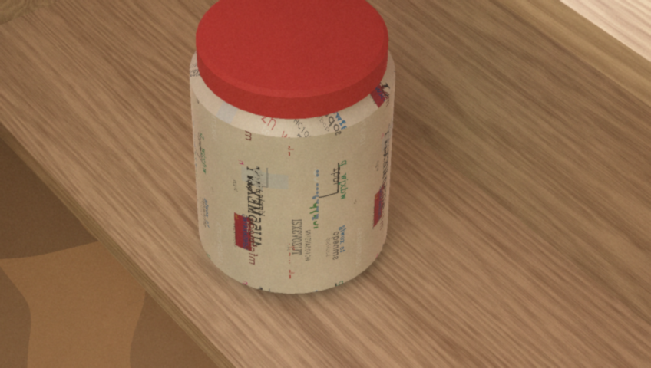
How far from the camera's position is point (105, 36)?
83.8 centimetres

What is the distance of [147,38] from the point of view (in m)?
0.84

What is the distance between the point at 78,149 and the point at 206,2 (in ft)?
0.44

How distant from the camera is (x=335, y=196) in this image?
65.9cm

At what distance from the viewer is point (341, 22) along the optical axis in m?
0.65

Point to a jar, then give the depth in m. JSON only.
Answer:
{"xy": [292, 139], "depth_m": 0.632}

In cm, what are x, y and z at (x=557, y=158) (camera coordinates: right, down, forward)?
(10.3, -1.1, 69.3)

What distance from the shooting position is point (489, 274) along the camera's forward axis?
71.1 cm

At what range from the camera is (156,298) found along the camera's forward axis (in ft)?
2.34

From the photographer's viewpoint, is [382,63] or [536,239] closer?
[382,63]

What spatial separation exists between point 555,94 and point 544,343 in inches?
4.26

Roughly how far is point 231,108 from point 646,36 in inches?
11.10

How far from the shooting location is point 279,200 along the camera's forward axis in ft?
2.15

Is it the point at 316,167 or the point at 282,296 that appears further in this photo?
the point at 282,296

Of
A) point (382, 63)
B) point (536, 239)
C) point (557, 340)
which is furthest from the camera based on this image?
point (536, 239)

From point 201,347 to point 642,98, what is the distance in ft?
1.15

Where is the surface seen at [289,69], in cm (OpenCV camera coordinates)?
(-1.4, -4.6, 63.1)

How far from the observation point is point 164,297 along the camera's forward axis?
70.3 centimetres
